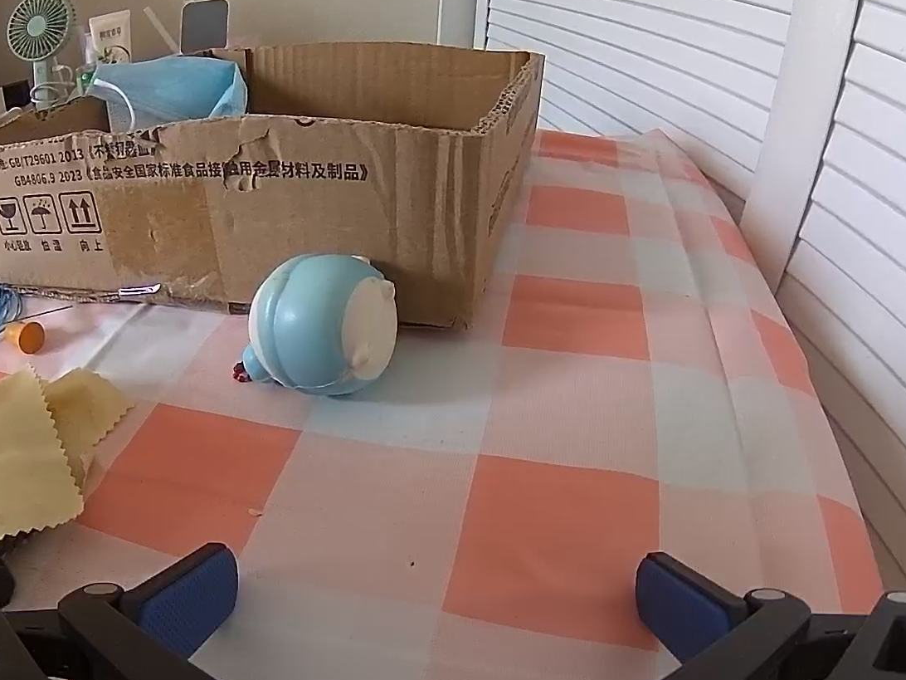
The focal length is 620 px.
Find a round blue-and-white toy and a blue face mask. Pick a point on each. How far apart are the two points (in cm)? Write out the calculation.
Round blue-and-white toy: pixel (323, 324), depth ≈ 17.7 cm
Blue face mask: pixel (171, 87), depth ≈ 31.3 cm
Difference across the image ≈ 21.5 cm
Depth difference = 31.3 − 17.7 = 13.6 cm
Distance = √(difference across the image² + depth difference²) = √(21.5² + 13.6²) = 25.4 cm
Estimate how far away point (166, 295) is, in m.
0.237
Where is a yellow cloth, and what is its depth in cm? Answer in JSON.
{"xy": [1, 466], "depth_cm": 14.6}
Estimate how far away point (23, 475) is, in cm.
14.7
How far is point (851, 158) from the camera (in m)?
0.254
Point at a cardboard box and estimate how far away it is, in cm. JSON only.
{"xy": [392, 154], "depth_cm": 18.2}
